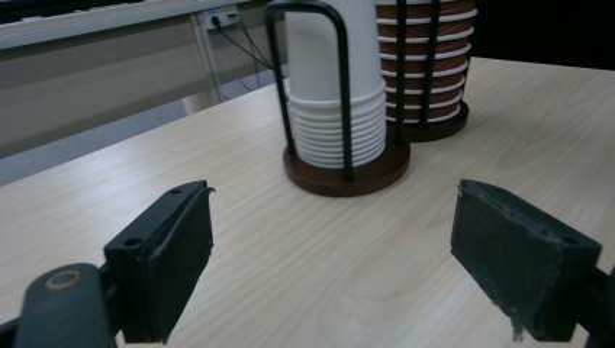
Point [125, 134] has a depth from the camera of 203.8 cm.
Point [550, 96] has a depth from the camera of 33.3 cm.
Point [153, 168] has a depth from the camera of 30.8 cm.
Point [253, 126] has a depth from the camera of 36.4 cm.
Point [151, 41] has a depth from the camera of 134.9 cm.
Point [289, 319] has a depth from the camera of 15.9 cm.
